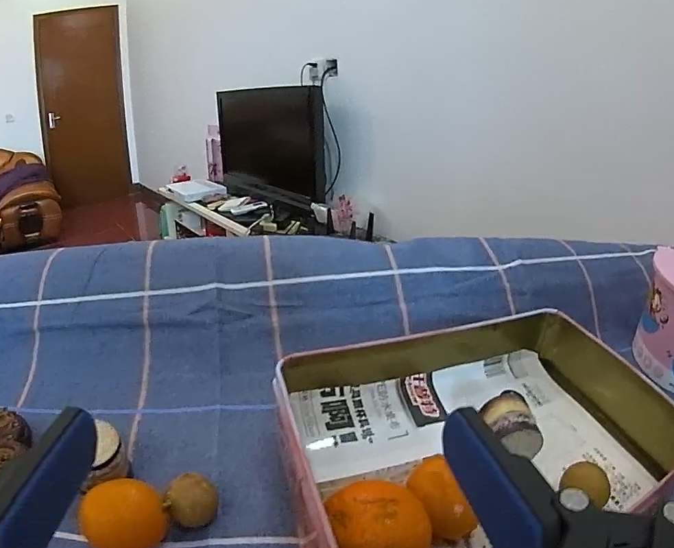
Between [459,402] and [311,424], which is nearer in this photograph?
[311,424]

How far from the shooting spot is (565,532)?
0.059 meters

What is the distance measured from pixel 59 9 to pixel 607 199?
4494 mm

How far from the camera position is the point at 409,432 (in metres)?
0.223

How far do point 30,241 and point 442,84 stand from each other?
289.4 cm

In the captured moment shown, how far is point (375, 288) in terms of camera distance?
0.296m

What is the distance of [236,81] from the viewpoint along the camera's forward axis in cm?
203.9

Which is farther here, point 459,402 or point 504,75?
point 504,75

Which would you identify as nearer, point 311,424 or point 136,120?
point 311,424

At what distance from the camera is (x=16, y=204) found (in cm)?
234.7

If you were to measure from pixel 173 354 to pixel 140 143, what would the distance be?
156.96 inches

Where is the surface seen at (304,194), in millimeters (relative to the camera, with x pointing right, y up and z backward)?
(-120, 308, -1604)

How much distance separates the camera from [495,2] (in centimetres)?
95.0

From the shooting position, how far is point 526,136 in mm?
1026

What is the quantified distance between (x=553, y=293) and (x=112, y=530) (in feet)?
1.108

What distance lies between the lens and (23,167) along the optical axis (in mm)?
2643

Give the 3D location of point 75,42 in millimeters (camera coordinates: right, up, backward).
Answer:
(-2430, 2333, -3061)

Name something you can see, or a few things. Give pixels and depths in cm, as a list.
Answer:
- tin [616, 372]: 21.4 cm
